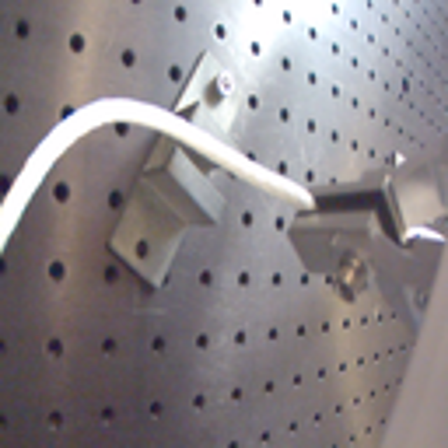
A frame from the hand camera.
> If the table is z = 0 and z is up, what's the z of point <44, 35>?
It's 0.0 cm up.
